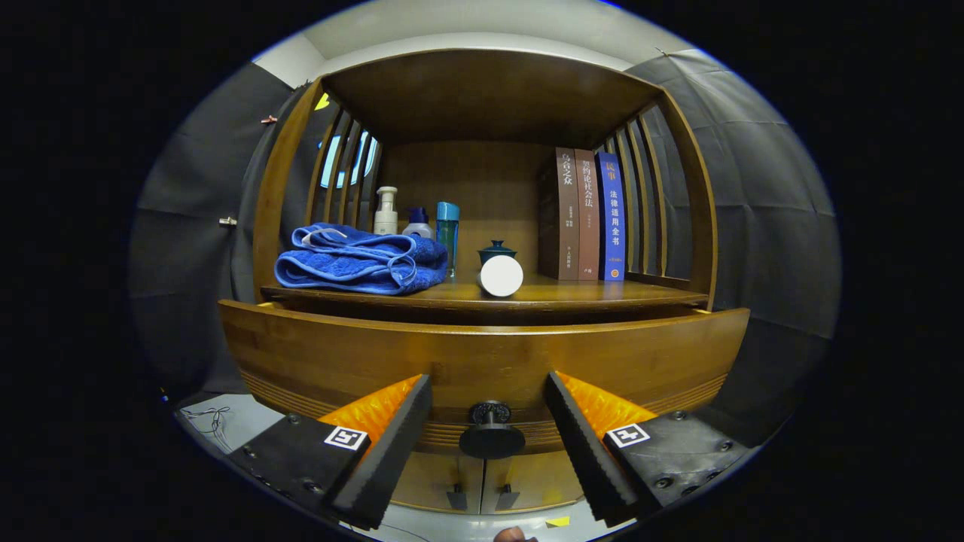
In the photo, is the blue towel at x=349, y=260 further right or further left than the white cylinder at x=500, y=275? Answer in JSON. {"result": "left"}
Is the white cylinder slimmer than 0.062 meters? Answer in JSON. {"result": true}
